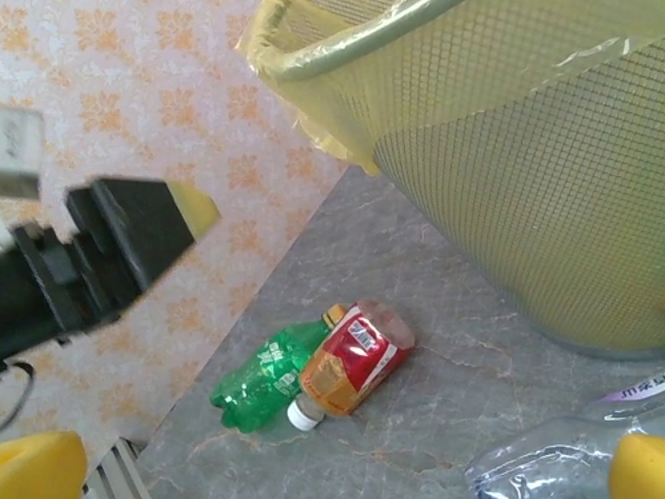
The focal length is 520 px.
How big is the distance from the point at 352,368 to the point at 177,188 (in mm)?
223

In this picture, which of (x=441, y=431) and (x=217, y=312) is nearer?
(x=441, y=431)

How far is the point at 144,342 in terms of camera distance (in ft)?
2.331

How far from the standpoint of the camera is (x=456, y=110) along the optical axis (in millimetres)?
203

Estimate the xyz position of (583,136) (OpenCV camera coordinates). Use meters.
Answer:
(0.099, -0.045, 0.204)

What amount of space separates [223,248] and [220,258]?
0.014m

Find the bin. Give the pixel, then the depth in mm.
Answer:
[583,147], 208 mm

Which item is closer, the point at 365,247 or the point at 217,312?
the point at 365,247

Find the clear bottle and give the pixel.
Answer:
(604, 459)

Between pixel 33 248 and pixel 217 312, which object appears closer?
pixel 33 248

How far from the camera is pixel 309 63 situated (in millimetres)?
207

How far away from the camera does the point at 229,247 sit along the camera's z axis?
76.1 cm

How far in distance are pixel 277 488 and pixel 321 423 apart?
0.228 ft

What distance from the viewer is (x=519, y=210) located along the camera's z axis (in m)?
0.249

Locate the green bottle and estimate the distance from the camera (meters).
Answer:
(265, 371), 0.494 meters

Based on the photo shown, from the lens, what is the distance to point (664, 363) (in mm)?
322

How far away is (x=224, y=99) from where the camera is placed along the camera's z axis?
28.52 inches

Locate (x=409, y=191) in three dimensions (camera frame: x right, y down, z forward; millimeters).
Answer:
(43, -32, 287)

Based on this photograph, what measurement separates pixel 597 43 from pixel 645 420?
19.7cm

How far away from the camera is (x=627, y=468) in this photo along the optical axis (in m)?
0.086
